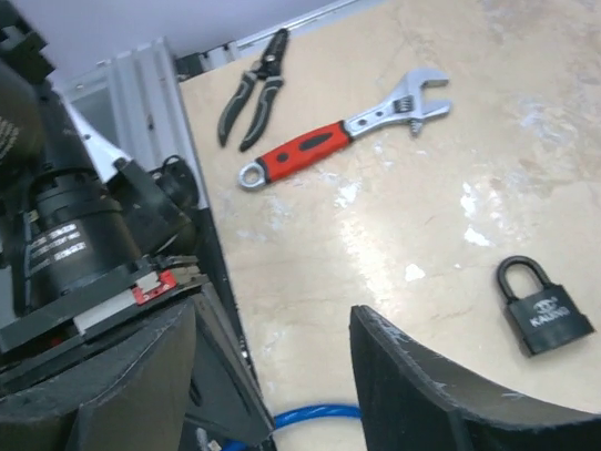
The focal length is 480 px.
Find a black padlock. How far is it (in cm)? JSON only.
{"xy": [546, 317], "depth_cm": 41.1}
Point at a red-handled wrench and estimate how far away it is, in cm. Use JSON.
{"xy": [403, 109], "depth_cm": 52.5}
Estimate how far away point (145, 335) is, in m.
0.107
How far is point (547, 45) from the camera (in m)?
0.530
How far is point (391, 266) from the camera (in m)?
0.481
